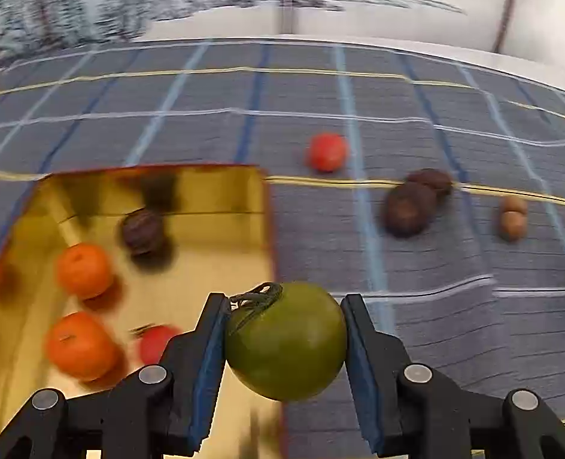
how far point 169,57 from point 556,342
A: 574 mm
B: 375 mm

A

Estimate the real-world distance between point 539,124 and point 198,260.
A: 236 mm
B: 469 mm

B

Which has the larger distance to the camera, point 253,93 or point 198,260?
A: point 198,260
B: point 253,93

B

Tell me if point 435,203 is nearer to the camera than 100 mm.
A: Yes
B: No

B

what is distance of point 169,57 to the camera
A: 487 mm
B: 778 mm
C: 304 mm

A

At what distance from the camera does point 539,124 appear?
A: 100 mm
B: 201 mm
C: 403 mm

C

Estimate the camera's range to point 290,230.
A: 133 mm
B: 191 mm
C: 274 mm

C

